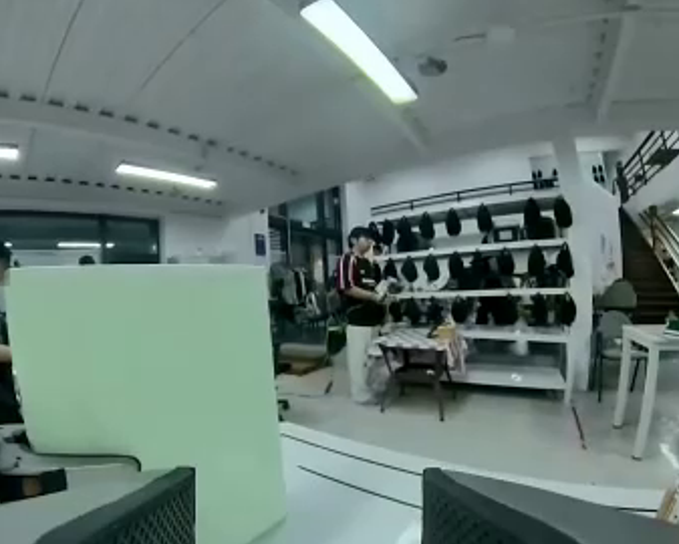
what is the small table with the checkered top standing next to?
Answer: It's next to the person in the dark top and light trousers, in front of the white shelves.
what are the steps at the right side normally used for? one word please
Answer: climbing
For this image, determine the depth of the green box at (x=148, y=405). Give it in centimeters.
Answer: 21
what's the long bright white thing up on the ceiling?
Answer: a ceiling light
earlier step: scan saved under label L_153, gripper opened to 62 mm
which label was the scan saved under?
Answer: L_153
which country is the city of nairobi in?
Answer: kenya
